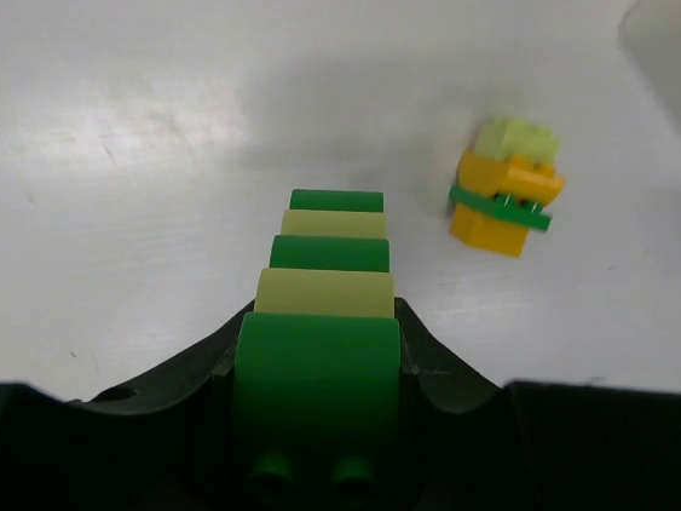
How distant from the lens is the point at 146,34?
24.8 centimetres

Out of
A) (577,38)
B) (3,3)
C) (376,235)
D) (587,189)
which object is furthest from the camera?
(587,189)

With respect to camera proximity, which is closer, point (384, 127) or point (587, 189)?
point (384, 127)

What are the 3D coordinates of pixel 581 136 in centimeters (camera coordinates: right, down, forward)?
(15.1, -7.5, 29.6)

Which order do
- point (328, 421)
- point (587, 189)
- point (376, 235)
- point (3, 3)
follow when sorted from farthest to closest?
point (587, 189) > point (3, 3) > point (376, 235) > point (328, 421)

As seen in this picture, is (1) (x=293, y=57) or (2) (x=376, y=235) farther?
(1) (x=293, y=57)

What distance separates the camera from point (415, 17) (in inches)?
10.38

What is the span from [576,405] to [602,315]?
0.35 metres

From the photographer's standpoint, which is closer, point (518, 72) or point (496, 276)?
point (518, 72)

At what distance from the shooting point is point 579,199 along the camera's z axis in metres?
0.31

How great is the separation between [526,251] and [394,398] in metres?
0.26

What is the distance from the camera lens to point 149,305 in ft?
0.94

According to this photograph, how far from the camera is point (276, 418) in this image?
3.44 inches

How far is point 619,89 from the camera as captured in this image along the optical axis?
291mm

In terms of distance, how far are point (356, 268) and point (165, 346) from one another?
0.20 m

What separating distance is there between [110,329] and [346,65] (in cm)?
21.0

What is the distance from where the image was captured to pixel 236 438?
90 mm

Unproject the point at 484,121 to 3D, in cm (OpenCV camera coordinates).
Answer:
(8.7, -8.0, 28.5)

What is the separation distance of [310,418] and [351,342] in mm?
16

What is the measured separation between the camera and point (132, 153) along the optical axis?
26.3cm

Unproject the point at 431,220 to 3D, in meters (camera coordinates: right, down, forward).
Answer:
(0.057, -0.021, 0.297)

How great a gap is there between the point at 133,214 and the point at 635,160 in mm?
314

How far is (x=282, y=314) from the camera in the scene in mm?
101
